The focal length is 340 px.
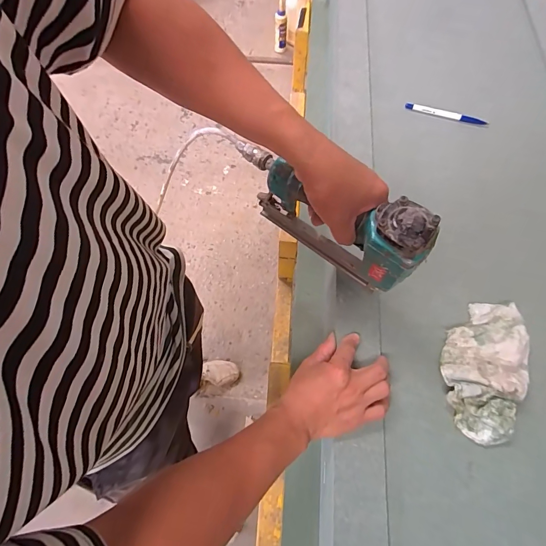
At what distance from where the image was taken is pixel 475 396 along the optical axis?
16.23 inches

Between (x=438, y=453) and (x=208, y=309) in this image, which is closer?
(x=438, y=453)

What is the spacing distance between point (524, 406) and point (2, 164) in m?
0.573

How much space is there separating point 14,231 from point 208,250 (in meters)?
1.230

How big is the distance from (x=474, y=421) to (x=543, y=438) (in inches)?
3.76

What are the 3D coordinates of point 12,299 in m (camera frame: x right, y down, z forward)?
(-0.128, 0.013, 0.169)

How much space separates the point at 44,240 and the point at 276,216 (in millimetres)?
351

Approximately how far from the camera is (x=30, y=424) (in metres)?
0.194

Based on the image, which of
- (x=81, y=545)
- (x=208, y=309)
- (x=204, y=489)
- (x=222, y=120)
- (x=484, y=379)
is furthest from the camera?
(x=208, y=309)

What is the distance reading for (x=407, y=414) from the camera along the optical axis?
0.433 m

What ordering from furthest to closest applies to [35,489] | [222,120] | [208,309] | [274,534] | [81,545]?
1. [208,309]
2. [274,534]
3. [222,120]
4. [81,545]
5. [35,489]

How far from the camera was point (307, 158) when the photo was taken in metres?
0.323

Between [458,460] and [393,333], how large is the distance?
0.164 meters

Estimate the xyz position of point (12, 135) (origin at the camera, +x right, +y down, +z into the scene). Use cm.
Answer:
(-12.2, -6.4, 16.1)

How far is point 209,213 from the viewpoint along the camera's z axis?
1461mm

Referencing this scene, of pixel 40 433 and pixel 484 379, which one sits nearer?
pixel 40 433

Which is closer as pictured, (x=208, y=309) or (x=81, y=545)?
(x=81, y=545)

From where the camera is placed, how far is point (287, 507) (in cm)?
53.4

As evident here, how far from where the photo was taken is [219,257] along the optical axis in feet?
4.501

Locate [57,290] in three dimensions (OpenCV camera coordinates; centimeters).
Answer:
(-12.3, 1.0, 19.7)

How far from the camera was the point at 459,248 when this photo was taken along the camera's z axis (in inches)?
21.22

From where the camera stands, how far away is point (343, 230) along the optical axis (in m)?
0.378

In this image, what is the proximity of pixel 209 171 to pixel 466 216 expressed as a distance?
3.909 ft
